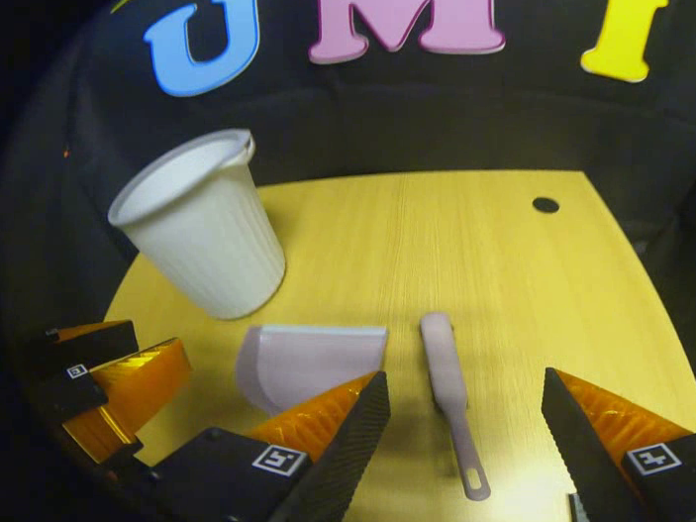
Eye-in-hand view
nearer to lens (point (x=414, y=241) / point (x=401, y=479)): Point (x=401, y=479)
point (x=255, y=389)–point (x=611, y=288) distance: 39.0 centimetres
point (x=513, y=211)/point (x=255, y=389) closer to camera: Point (x=255, y=389)
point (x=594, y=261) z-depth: 27.6 centimetres
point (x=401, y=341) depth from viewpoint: 27.9 centimetres
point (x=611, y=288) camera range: 24.8 centimetres
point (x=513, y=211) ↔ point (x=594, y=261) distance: 13.2 centimetres
